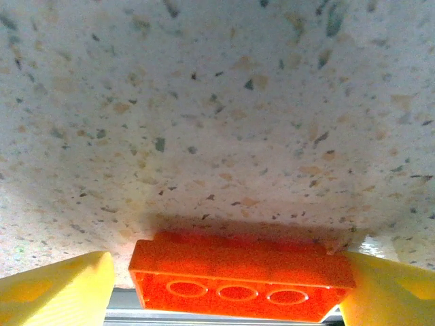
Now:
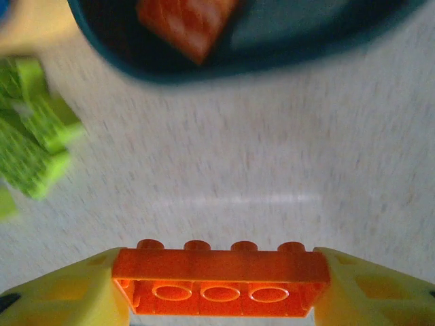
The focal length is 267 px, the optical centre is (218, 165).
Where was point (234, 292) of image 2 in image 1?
moved
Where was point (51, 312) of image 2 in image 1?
on the gripper
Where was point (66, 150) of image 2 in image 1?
out of view
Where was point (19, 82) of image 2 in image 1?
out of view
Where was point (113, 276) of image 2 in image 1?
on the gripper
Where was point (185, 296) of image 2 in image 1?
moved
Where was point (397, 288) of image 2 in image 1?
on the gripper
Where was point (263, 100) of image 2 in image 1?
out of view
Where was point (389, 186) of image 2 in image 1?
out of view
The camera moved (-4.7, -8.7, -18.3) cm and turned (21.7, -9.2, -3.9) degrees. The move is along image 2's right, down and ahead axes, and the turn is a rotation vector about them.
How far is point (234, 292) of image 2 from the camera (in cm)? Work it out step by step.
Same point in image 1: it moved, so can't triangulate
Depth by eye ≈ 8.8 cm
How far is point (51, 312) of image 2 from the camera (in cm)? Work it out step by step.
Same point in image 1: it moves with the camera, so can't triangulate
Depth by eye ≈ 5.6 cm
